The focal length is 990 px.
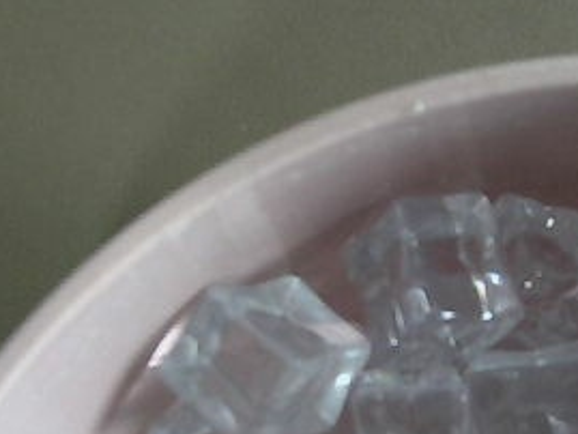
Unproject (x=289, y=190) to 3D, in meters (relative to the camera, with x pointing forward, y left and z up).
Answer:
(0.130, 0.000, 0.003)

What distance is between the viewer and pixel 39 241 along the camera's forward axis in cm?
22.3

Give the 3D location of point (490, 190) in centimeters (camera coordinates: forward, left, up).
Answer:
(16.5, -3.4, 0.5)

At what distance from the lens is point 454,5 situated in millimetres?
218

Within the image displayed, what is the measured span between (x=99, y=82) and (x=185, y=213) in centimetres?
11.0

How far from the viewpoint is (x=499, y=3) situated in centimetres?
21.7

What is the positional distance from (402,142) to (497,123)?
13mm

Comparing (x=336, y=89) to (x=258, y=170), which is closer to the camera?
(x=258, y=170)

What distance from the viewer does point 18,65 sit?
0.732 feet

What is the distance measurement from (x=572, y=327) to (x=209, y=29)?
0.344ft

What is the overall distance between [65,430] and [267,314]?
3.5 cm

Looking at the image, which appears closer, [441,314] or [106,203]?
[441,314]

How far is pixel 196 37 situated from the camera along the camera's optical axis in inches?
8.70

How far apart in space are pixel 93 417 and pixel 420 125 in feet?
0.240

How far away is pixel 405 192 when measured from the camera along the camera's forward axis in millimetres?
158

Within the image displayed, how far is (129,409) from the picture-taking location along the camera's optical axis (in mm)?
168

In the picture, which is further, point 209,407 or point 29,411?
point 209,407

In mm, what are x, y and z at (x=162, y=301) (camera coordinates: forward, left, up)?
(146, 18, -12)

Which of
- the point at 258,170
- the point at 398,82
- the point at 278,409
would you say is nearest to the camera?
the point at 258,170

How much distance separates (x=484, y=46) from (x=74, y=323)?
12.7cm

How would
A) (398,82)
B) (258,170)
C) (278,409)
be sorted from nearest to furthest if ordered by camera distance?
(258,170) < (278,409) < (398,82)

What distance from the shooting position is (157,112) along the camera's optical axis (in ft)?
0.727

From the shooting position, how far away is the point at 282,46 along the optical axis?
22.0cm
